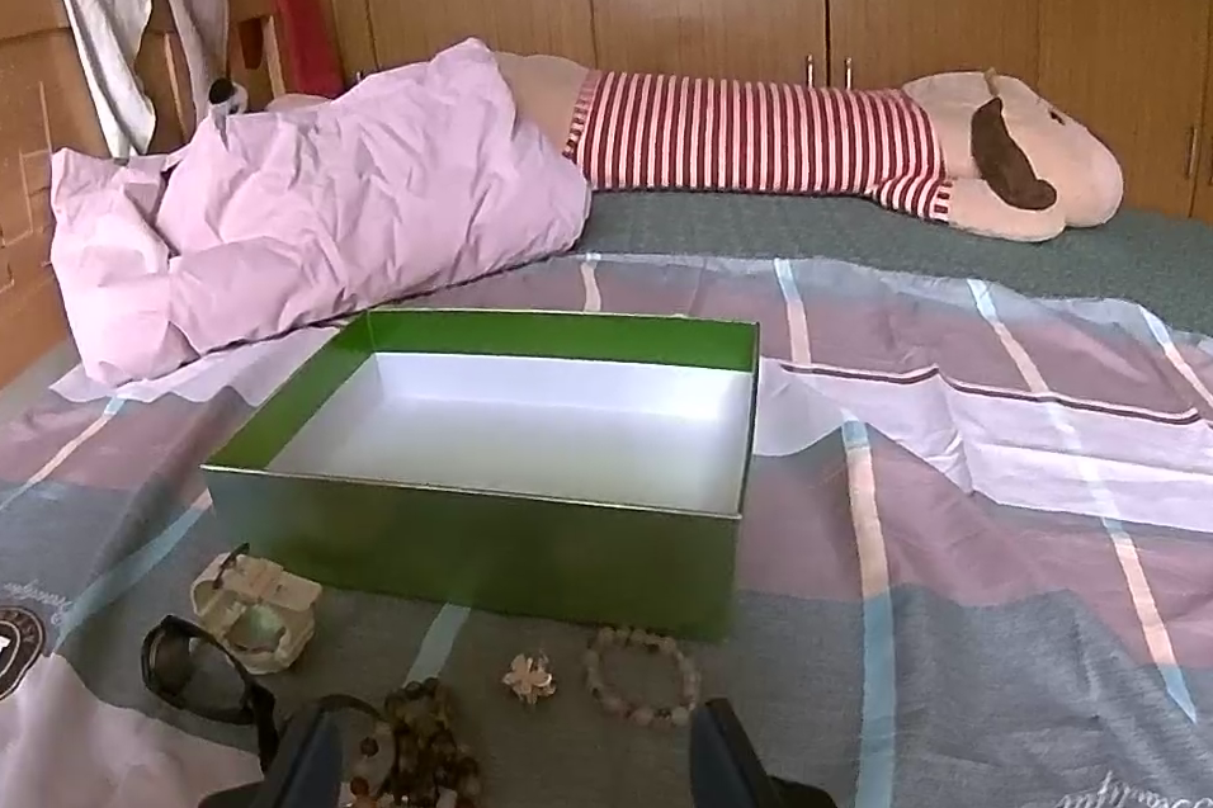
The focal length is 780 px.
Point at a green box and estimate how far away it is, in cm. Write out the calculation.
Position in the image: (536, 466)
Endpoints: (248, 420), (744, 483)
Size in the image = √((744 - 248)² + (483 - 420)²) = 500 px
Real size ≈ 29.1 cm
Distance = focal length · real size / size in the image = 780 · 29.1 / 500 = 45.4 cm
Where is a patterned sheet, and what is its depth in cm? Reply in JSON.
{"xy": [1072, 608], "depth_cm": 30.9}
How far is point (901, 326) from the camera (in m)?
0.60
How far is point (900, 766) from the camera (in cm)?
28.3
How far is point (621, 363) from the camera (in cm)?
50.0
